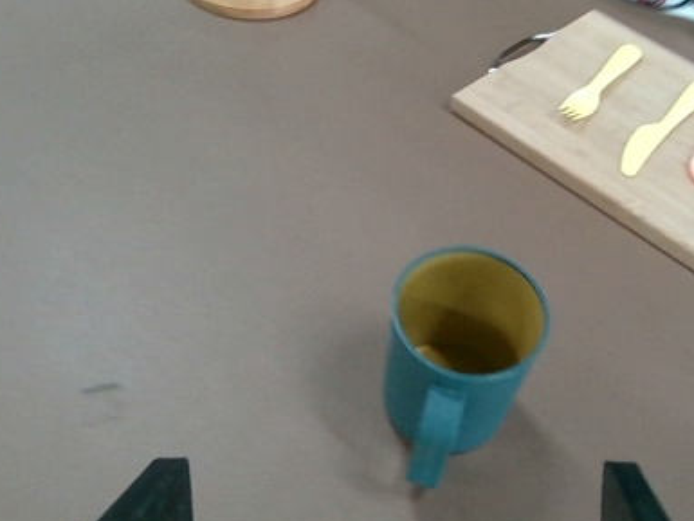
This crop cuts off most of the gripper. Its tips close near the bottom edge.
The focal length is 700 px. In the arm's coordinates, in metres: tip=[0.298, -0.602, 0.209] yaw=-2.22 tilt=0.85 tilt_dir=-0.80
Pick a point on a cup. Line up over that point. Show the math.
Cup: pixel (467, 348)
Spot straight below the gripper: below the picture
Error right in the picture ≈ 0.060 m
Error up in the picture ≈ 0.180 m
Picture right, in the arm's axes = (cos(yaw), sin(yaw)) = (cos(-2.22), sin(-2.22)) = (-0.605, -0.797)
Picture up, in the arm's axes = (-sin(yaw), cos(yaw)) = (0.797, -0.605)
Move = error right * picture right + error up * picture up = 0.060 * (-0.605, -0.797) + 0.180 * (0.797, -0.605) = (0.107, -0.157) m
Goal = tip + move = (0.298, -0.602) + (0.107, -0.157) = (0.405, -0.759) m
Distance to move = sqrt(0.107^2 + (-0.157)^2) = 0.190 m
Lined up before moving (within 0.02 m)? 0.190 >= 0.02, so no
